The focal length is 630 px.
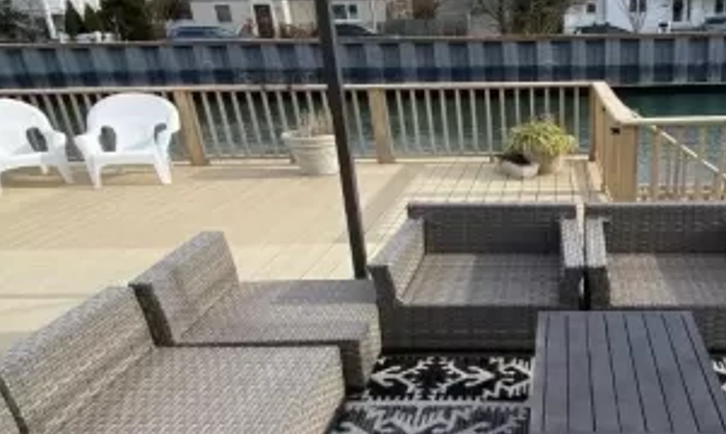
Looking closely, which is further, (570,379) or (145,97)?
(145,97)

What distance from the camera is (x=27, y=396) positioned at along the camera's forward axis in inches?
92.7

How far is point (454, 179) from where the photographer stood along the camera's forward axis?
631cm

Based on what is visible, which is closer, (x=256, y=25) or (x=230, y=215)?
(x=230, y=215)

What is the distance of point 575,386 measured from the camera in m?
2.07

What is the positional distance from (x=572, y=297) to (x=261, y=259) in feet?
8.11

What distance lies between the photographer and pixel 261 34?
33601 mm

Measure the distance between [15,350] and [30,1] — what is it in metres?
37.2

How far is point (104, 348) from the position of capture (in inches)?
107

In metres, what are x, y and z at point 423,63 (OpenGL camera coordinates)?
(2.30, 5.09, -21.60)

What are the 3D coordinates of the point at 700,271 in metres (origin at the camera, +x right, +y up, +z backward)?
(1.80, -0.29, -3.01)

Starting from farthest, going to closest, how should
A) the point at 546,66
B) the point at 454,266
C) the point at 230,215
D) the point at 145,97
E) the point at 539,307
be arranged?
the point at 546,66 → the point at 145,97 → the point at 230,215 → the point at 454,266 → the point at 539,307

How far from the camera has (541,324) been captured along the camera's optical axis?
8.28ft

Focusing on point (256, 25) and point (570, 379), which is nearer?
point (570, 379)

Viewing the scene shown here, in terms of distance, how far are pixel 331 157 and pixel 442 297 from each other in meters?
3.85

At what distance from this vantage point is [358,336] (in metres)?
2.88

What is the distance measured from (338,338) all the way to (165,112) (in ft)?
16.1

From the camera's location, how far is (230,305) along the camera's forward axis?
131 inches

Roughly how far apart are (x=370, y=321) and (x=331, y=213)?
8.55 feet

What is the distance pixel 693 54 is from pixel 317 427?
21.7 metres

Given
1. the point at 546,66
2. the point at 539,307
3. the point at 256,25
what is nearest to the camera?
the point at 539,307

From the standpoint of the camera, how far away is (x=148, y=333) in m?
2.96

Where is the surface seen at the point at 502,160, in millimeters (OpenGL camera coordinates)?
(1452, 568, -6222)
